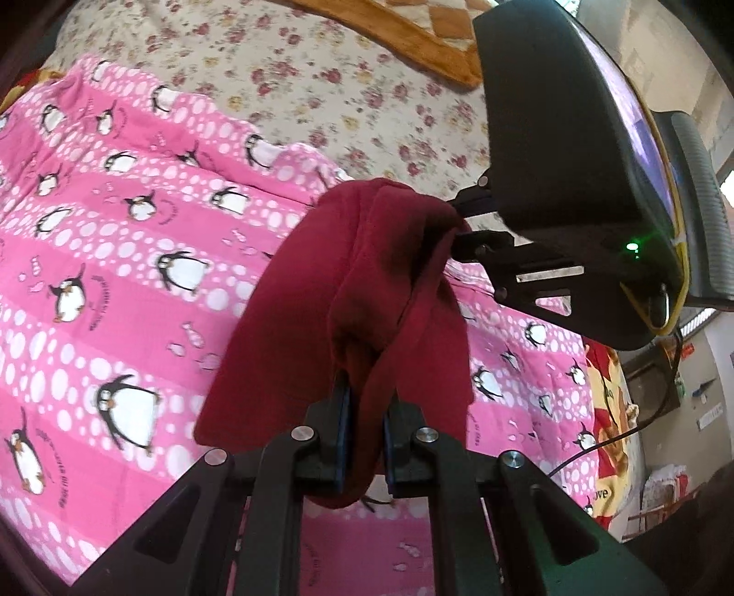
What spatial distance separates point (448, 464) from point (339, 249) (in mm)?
114

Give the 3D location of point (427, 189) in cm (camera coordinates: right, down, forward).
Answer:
(9.4, -18.4, 40.7)

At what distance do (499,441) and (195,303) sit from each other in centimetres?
35.5

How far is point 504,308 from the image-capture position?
0.48 m

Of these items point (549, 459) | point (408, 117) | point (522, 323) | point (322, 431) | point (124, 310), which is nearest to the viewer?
point (322, 431)

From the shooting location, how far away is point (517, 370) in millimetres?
404

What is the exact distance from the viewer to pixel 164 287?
7.69 inches

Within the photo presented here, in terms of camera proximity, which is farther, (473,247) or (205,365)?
(205,365)

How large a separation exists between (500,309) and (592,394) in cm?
26.5

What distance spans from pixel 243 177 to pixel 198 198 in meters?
0.07

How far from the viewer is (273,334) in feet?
0.42

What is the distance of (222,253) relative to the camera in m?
0.26

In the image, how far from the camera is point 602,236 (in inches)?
1.41

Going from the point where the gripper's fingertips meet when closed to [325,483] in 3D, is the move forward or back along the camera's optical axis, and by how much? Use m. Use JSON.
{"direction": "back", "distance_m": 0.066}

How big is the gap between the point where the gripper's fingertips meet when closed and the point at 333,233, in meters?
0.08

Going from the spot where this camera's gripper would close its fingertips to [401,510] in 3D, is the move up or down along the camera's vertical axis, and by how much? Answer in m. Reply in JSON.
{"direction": "down", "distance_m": 0.134}

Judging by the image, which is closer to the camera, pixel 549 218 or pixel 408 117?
pixel 549 218

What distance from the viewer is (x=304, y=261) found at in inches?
5.49

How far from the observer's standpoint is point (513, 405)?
333 millimetres

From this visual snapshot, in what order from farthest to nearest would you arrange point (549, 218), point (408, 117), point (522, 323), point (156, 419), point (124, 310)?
1. point (522, 323)
2. point (408, 117)
3. point (124, 310)
4. point (156, 419)
5. point (549, 218)

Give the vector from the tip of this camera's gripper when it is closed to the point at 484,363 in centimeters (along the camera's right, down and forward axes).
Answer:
(16.4, 4.4, 23.4)

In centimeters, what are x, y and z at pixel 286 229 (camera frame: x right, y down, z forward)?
(-10.3, -9.9, 33.9)

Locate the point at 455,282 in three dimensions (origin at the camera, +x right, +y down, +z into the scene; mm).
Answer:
(149, -43, 460)

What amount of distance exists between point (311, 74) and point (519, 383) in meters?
0.56

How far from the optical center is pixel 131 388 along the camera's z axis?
0.453 ft

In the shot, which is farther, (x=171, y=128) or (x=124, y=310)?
(x=171, y=128)

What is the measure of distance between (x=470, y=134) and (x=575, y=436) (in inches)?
21.81
